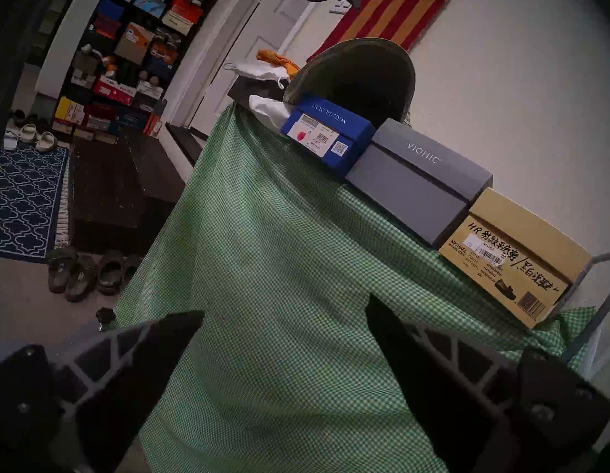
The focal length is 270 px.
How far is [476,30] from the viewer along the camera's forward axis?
0.643 metres

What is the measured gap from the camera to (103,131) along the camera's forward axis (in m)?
1.779

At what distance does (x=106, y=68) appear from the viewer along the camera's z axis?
1538mm

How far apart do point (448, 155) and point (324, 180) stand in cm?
20.4

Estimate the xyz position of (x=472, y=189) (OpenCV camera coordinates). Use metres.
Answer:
(0.213, -0.060, 0.332)

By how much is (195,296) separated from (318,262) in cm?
31.8

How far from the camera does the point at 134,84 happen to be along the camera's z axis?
5.668 feet

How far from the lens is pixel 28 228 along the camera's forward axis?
0.915m

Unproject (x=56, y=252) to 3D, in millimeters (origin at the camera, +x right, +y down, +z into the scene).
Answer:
(-1000, 59, 901)

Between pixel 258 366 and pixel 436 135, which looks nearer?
pixel 258 366

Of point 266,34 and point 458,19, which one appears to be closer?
point 458,19

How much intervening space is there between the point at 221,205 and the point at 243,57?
1588 mm

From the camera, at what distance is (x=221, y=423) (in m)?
0.509

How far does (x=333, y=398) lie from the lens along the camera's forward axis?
1.248 feet

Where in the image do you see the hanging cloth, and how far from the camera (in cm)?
(278,281), 49.9 cm

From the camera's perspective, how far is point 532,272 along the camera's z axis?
273 millimetres

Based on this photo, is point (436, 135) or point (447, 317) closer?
point (447, 317)

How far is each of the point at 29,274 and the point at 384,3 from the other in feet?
5.320
